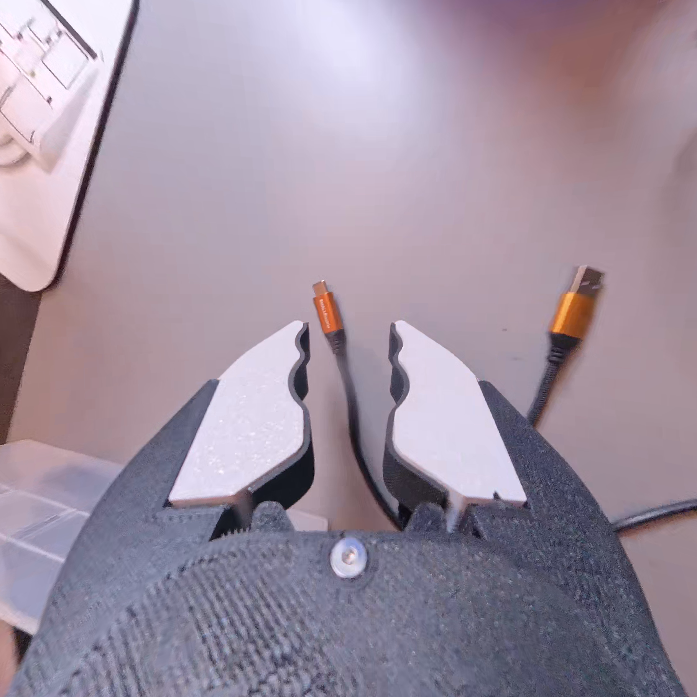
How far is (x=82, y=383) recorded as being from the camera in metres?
0.233

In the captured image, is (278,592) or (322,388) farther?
(322,388)

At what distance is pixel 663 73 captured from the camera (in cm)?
11.9

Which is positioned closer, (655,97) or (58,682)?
(58,682)

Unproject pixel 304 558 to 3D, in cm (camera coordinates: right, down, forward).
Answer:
(-0.7, 3.4, 5.0)

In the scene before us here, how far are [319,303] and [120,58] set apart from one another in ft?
0.654

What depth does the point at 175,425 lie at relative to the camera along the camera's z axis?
0.257ft

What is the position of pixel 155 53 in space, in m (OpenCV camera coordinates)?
(-0.113, -0.174, 0.183)

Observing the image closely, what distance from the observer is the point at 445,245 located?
15.0cm

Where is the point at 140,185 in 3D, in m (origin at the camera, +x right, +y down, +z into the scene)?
(-0.131, -0.103, 0.197)

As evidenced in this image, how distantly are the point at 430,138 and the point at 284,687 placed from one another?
0.605ft

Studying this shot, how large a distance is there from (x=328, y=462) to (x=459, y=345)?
100mm

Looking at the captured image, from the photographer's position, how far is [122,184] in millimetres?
201

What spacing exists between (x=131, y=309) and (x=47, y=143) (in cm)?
11.8

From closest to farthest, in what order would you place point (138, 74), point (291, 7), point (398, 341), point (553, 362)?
1. point (398, 341)
2. point (553, 362)
3. point (291, 7)
4. point (138, 74)

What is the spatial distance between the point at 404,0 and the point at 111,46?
0.174m

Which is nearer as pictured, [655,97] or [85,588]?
[85,588]

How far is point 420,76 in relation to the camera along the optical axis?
0.145 metres

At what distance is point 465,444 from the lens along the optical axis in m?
0.074

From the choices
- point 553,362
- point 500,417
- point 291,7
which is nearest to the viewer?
point 500,417

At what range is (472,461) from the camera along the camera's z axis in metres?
0.070

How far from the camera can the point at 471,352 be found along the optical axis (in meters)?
0.152
